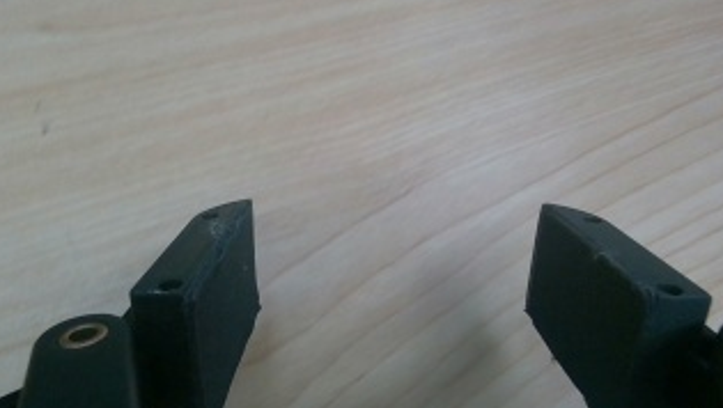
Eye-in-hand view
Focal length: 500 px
Pixel (669, 402) appears at a camera distance of 0.070 meters.
By my estimate, pixel (508, 58) is 0.159 meters from the camera.
Relative to the camera, pixel (226, 145) sits at a depth of 0.134 meters.
By my estimate, pixel (558, 19) is 0.170 meters from the camera.
Pixel (506, 124) sits 0.145 meters from the camera.
The additional distance from the camera to pixel (512, 3), beyond pixel (95, 154), is 0.044 meters.
Pixel (508, 58) lies at a distance from pixel (512, 3) of about 0.027 meters.
